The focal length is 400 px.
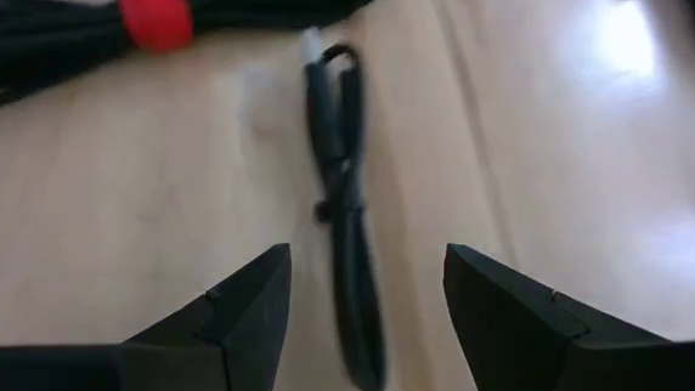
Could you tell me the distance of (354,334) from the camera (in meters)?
0.113

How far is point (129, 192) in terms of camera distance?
0.127 meters

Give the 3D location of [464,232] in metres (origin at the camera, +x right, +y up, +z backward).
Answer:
(0.040, -0.013, -0.135)

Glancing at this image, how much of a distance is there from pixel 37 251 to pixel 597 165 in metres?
0.193

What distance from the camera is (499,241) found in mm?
135

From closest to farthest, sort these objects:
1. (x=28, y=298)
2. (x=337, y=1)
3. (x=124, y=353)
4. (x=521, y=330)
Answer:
(x=124, y=353), (x=521, y=330), (x=28, y=298), (x=337, y=1)

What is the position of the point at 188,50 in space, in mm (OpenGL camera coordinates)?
(-59, 54, -145)

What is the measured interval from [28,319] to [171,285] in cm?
4.1

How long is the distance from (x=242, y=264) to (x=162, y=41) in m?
0.080

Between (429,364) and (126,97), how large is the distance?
13.5cm

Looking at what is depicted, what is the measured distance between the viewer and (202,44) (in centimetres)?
14.6

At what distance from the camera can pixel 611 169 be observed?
5.86 inches

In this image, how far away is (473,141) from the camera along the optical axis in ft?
0.480

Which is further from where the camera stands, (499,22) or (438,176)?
(499,22)

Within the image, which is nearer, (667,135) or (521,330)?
(521,330)

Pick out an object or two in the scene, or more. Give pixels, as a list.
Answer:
- short black cable (346,224)

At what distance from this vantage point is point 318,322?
121 mm

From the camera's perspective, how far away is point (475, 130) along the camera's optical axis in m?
0.148
